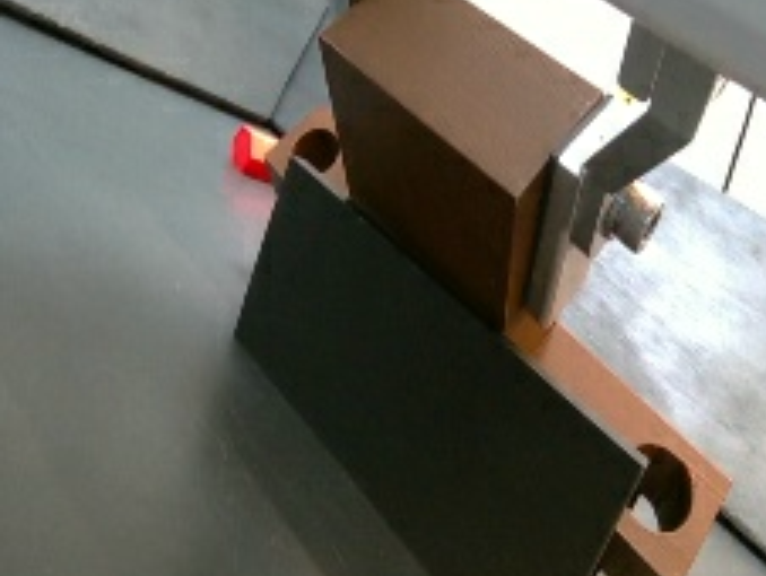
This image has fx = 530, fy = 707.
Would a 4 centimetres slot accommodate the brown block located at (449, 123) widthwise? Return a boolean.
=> false
